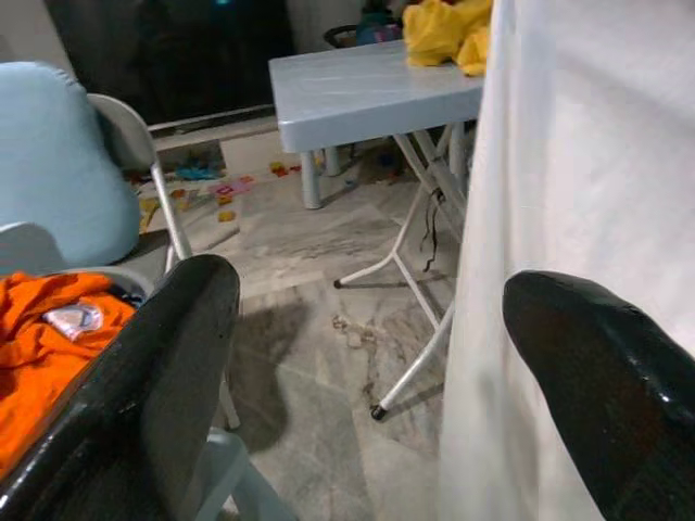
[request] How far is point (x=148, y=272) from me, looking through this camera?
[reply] I'd say 904 mm.
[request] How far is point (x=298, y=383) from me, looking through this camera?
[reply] I'd say 1128 mm.
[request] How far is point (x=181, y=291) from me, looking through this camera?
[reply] I'd say 80 mm.
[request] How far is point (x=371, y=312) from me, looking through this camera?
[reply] I'd say 1331 mm.
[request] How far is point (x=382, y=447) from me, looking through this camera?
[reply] I'd say 952 mm.
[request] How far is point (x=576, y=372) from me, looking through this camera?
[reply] I'd say 78 mm.
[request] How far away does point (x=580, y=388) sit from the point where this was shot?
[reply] About 77 mm.
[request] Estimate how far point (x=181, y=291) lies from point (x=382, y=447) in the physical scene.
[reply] Around 965 mm.
